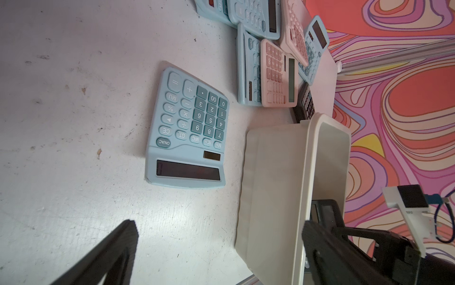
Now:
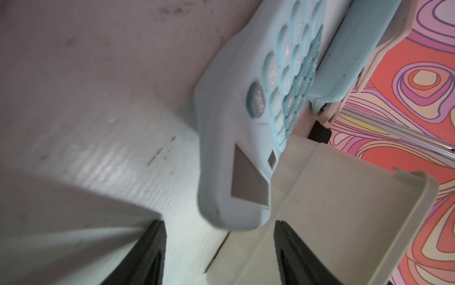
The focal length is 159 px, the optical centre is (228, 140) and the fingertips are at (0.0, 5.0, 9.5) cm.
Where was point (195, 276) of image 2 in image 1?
[224, 249]
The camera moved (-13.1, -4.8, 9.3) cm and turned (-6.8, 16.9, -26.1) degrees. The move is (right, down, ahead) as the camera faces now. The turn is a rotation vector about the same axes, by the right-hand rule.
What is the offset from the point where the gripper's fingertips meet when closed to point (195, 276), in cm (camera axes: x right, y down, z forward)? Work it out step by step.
Match in image 1: (224, 249)
Lens distortion: small
Without the rotation = (224, 249) rotated by (6.8, -16.9, 26.1) degrees = (133, 209)
Shift in y = 209 − 276 = -67 px
Pixels from centre = 209 − 140 = 69 px
Depth = (focal length × move down − pixels from centre × move ahead) / shift = (159 × (-4.8) − 69 × 9.3) / (-67) = (-763.2 − 641.7) / (-67) = -1404.9 / (-67) = 21.0 cm
Right of the camera ≈ -4.3 cm
Down from the camera ≈ 16.9 cm
Offset = (right, down, depth) − fingertips = (-4.3, 16.9, 21.0) − (0.0, 5.0, 9.5) = (-4.3, 11.9, 11.5) cm
Is that point where the fingertips would close? no
